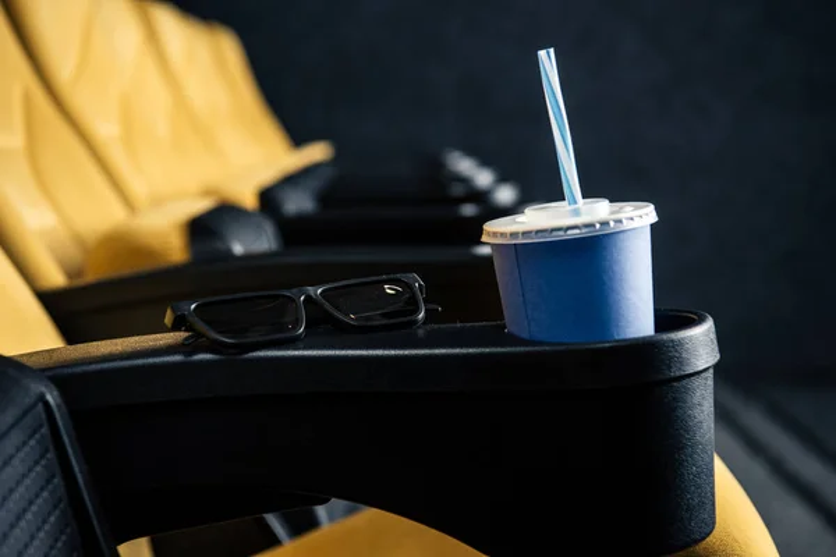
what depth is the blue drinking straw located at 560,127 at
78.1 centimetres.
Guess how far the plastic cup lid located at 569,222 is from the lens.
73.4 centimetres.
please estimate depth for the glasses lens located at 251,316
81.4 centimetres.
